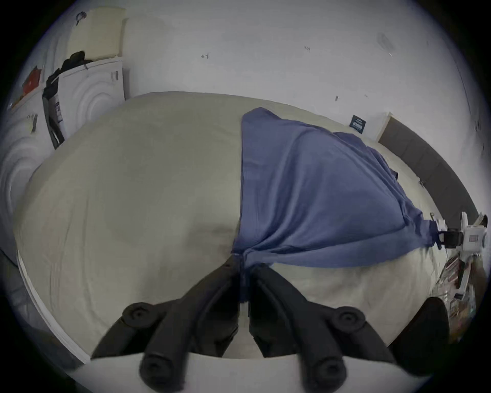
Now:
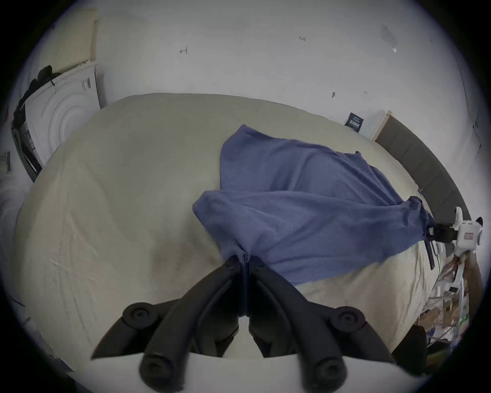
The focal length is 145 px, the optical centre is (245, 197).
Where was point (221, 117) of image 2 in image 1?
[239, 107]
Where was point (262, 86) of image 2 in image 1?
[272, 90]
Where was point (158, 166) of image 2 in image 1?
[191, 128]
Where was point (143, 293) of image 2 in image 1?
[169, 195]
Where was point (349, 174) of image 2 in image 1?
[346, 147]
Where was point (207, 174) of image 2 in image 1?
[231, 133]
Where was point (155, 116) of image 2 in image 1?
[182, 104]
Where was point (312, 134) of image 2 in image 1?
[316, 125]
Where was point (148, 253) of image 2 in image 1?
[181, 169]
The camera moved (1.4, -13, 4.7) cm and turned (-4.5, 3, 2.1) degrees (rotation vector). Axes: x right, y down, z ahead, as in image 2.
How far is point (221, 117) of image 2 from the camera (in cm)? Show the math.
In image 1: (239, 107)
Lens distortion: too large to triangulate
Depth by eye ≈ 43.6 cm
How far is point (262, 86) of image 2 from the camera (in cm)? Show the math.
In image 1: (272, 90)
Lens distortion: too large to triangulate
Depth by eye ≈ 70.2 cm
